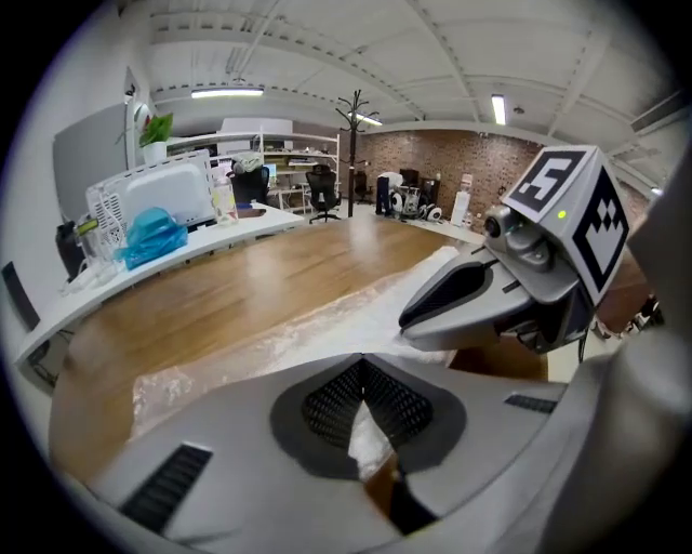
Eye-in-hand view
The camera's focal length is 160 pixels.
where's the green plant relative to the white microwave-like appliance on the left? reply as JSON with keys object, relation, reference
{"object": "green plant", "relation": "above", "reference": "white microwave-like appliance"}
Tell me how far into the scene the bag located at [307, 324] sits, measured from the camera. (in metres) No need to be exact.
0.2 metres.
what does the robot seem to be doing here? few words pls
handling clear plastic packaging
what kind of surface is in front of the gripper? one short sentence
It's a brown wood-look tabletop.
distance the point at [487, 327] and the point at [258, 136]
(in metres) No need to be exact.
3.8 metres.
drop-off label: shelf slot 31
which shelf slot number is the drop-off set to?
The drop-off is set to shelf slot 31.
How far are the point at [250, 228] and the bag located at [307, 324] from each other, in metres? No need to be exact.
0.4 metres.
